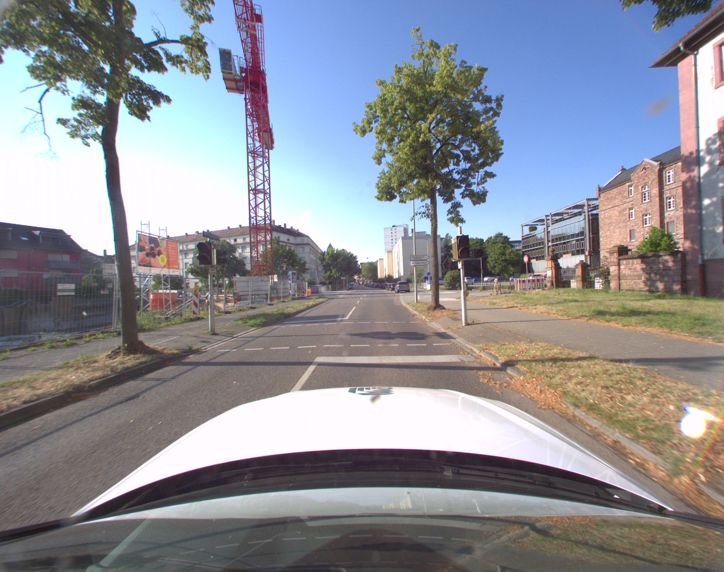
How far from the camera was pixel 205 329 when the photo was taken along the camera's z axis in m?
9.66

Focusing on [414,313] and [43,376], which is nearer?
[43,376]

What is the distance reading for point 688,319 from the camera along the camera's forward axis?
6367 mm

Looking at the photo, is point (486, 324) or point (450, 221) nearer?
point (486, 324)

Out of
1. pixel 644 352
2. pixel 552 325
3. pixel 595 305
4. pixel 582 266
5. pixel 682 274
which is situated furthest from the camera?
pixel 582 266

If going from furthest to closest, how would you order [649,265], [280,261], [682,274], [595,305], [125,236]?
[280,261]
[649,265]
[682,274]
[595,305]
[125,236]

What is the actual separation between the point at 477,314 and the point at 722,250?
448 inches

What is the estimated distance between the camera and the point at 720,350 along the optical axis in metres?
4.43

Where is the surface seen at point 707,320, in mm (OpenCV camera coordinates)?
(7672, 809, 6108)

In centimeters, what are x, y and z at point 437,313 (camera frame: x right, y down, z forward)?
(306, 125, 1179)

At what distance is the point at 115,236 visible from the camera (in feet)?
19.6

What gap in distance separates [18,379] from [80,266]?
65160mm

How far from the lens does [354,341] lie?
724 centimetres

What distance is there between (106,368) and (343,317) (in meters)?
8.26

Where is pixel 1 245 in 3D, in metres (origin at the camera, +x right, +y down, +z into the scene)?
(-54.38, -5.66, 40.34)

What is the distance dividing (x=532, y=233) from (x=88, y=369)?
3598 inches

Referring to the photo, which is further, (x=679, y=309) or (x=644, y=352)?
(x=679, y=309)

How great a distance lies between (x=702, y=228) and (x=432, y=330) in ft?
46.7

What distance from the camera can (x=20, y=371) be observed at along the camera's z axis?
511cm

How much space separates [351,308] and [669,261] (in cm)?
1675

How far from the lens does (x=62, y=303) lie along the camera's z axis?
38.3 metres

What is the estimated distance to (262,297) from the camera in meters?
30.1

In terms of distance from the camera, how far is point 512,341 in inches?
241
